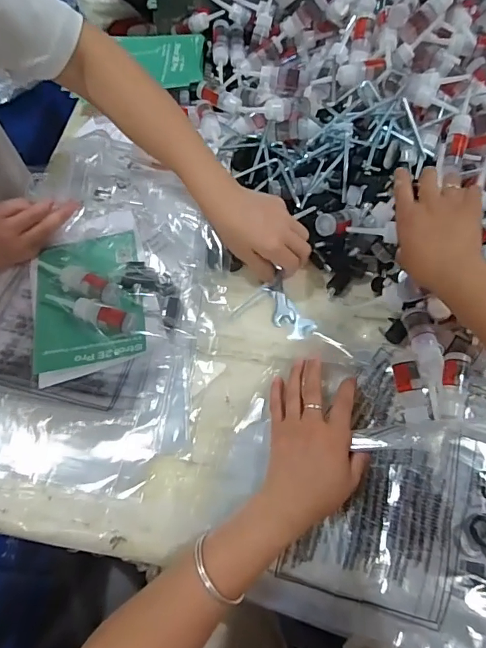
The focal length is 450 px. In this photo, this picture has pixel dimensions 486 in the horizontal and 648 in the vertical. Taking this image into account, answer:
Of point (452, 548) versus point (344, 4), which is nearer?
point (452, 548)

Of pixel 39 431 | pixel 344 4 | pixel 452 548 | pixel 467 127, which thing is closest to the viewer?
pixel 452 548

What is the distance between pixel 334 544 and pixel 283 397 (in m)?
0.146

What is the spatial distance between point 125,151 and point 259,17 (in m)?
0.324

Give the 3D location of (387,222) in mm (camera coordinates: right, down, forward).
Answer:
(162, -115, 509)

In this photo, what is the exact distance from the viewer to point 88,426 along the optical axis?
1.539ft

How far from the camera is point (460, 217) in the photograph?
429 mm

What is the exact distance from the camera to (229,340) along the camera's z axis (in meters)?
0.520

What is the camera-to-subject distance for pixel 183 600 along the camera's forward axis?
1.245 ft

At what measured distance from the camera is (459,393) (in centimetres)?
46.4

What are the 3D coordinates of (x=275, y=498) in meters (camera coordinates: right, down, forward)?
(0.030, 0.160, 0.415)

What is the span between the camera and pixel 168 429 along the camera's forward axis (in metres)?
0.472

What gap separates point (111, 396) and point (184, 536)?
0.161 metres

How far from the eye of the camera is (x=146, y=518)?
0.441m

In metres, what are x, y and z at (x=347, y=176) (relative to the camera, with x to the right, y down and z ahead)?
(0.130, -0.184, 0.566)

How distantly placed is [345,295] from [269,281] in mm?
96

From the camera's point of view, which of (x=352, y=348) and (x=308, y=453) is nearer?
(x=308, y=453)

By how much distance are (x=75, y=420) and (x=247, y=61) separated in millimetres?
607

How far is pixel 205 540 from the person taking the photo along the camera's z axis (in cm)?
40.2

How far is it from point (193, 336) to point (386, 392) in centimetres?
22.3

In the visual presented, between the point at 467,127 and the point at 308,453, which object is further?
the point at 467,127

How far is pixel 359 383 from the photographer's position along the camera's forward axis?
499 mm

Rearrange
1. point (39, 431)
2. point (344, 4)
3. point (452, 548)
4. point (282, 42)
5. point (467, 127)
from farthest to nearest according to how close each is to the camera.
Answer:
point (282, 42), point (344, 4), point (467, 127), point (39, 431), point (452, 548)
